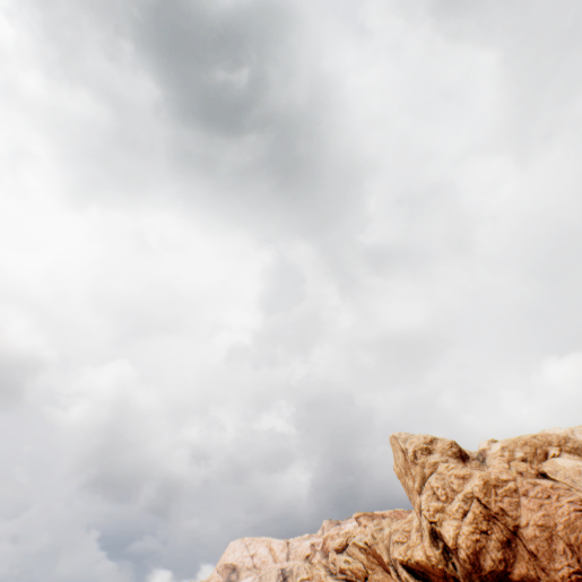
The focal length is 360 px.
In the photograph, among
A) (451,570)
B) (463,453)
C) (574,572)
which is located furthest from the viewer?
(463,453)

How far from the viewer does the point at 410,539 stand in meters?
66.5

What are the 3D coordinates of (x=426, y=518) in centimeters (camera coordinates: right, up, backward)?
(1938, -3222, -5063)

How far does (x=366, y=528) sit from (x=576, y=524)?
46.9 meters

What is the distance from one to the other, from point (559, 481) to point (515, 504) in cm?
911

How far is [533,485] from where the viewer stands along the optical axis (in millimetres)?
47259

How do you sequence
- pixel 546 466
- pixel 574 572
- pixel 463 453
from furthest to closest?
pixel 463 453 → pixel 546 466 → pixel 574 572

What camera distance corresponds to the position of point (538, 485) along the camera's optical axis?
47083 mm

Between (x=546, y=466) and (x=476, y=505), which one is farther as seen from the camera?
(x=546, y=466)

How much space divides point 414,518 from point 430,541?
2291 centimetres

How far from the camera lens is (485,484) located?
156 ft

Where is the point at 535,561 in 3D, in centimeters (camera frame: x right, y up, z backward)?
(2896, -3195, -4180)

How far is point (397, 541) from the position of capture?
6795 cm

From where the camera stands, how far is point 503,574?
43023 millimetres

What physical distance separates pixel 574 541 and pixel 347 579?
54659 mm

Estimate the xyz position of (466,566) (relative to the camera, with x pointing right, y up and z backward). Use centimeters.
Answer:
(2217, -3471, -4482)

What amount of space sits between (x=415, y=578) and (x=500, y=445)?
28459 mm

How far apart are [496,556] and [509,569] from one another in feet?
5.27

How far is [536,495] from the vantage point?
151 ft

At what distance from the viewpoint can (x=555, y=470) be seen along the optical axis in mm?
51016

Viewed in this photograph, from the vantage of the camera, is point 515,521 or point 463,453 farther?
point 463,453

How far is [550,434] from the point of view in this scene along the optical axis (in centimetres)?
5882

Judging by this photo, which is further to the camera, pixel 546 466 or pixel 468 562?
pixel 546 466
